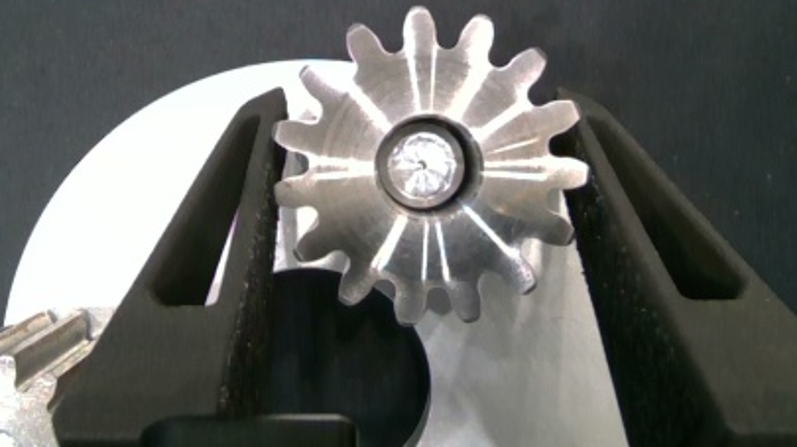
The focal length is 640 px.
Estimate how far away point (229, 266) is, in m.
0.082
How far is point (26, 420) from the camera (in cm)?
10.8
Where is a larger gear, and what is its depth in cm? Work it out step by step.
Pixel: (435, 178)
Edges: (307, 165), (585, 165)
Size in the image = 585 - 307 = 278 px
Actual size ≈ 4.2 cm
Depth = focal length · actual size / size in the image = 640 · 4.2 / 278 = 9.7 cm
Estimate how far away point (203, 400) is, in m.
0.066
